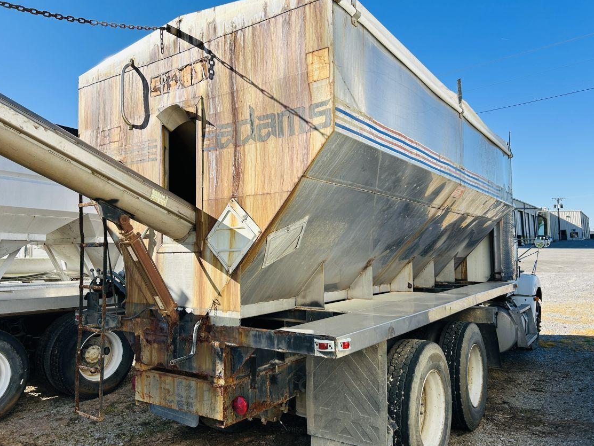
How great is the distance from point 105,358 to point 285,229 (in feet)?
12.5

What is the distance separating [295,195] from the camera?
3292 mm

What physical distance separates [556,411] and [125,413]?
473 cm

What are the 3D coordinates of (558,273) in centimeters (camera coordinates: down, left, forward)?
(227, -1183, 2173)

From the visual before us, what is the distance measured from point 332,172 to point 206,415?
1956mm

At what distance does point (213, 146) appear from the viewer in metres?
3.71

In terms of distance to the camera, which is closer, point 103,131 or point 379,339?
point 379,339

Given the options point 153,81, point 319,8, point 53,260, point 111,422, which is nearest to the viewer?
point 319,8

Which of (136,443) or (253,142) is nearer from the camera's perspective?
(253,142)

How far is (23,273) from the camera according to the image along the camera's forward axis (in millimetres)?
7993

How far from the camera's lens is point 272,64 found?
11.1 feet

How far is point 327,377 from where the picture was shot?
3612 millimetres

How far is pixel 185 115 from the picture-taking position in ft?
13.1

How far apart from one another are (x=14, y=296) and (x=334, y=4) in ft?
15.1

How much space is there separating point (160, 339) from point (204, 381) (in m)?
0.54

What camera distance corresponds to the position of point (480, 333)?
5668 millimetres

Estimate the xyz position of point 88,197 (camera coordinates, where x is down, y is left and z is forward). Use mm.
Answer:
(-170, 1377, 3158)

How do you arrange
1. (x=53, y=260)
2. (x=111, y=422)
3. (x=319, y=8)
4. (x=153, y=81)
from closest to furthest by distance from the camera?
(x=319, y=8) < (x=153, y=81) < (x=111, y=422) < (x=53, y=260)

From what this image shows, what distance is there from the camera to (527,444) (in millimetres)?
4377

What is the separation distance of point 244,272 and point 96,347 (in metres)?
3.39

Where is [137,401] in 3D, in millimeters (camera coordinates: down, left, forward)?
(1482, 1323, 3964)

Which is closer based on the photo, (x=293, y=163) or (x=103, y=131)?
(x=293, y=163)

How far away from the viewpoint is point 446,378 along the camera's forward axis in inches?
171
